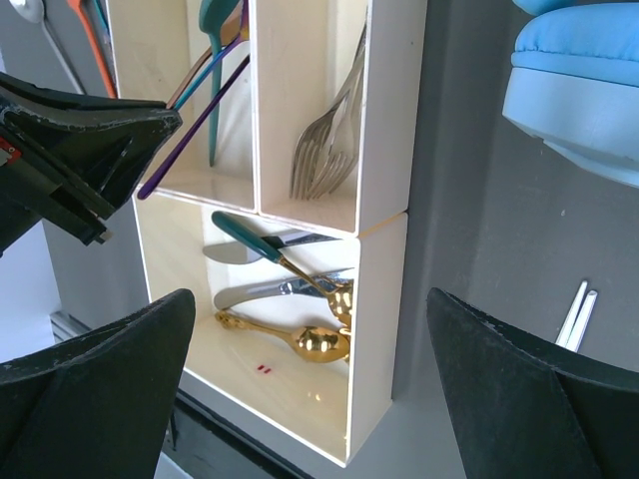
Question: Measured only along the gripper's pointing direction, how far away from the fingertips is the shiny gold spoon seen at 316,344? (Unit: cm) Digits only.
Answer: 6.7

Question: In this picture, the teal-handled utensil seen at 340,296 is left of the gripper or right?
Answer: right

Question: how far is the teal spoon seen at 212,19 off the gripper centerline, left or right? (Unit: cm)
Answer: left by 6.2

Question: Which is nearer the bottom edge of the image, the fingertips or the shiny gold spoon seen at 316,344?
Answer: the shiny gold spoon seen at 316,344

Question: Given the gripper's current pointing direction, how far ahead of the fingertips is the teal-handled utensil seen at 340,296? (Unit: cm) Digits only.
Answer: 8.3

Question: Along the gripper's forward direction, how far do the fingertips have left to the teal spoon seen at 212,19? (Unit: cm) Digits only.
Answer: 18.2

